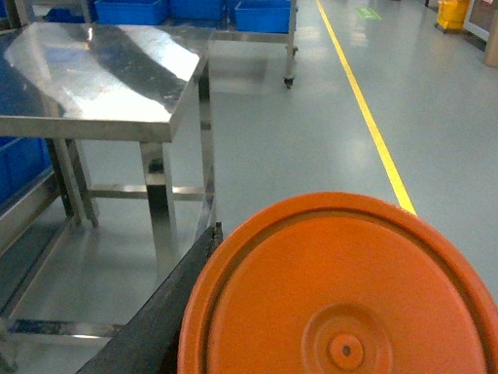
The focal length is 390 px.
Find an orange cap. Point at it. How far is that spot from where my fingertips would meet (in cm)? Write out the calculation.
Where the fingertips would meet: pixel (292, 238), depth ~ 10.1 cm
Orange cap: pixel (346, 297), depth ~ 6.5 cm
Forward = object depth - fingertip depth = 6.5 - 10.1 = -3.6 cm
Right of the fingertips ~ 0.6 cm
Down from the fingertips ~ 0.2 cm
Straight-line distance = sqrt(forward**2 + right**2 + down**2) = sqrt((-3.6)**2 + 0.6**2 + 0.2**2) = 3.7 cm
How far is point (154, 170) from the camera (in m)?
0.685
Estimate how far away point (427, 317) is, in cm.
6.3
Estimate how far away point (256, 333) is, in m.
0.065
